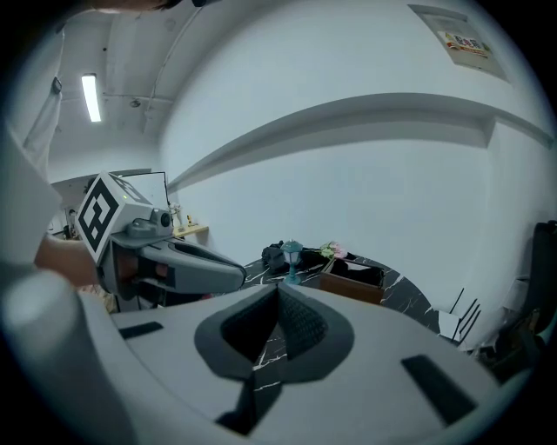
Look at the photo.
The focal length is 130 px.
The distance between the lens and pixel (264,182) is 926 mm.
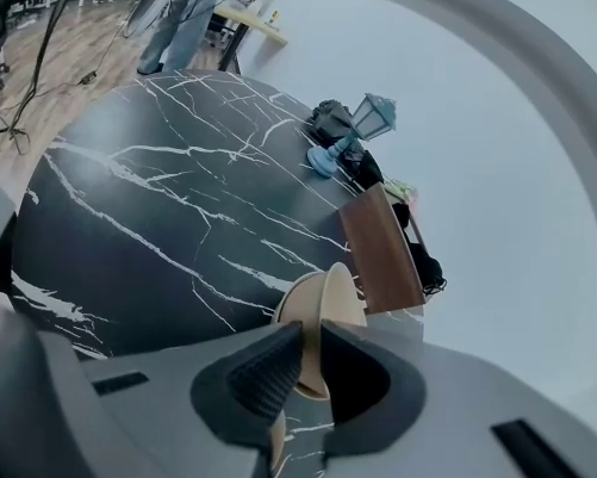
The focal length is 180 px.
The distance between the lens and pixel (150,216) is 142 mm.
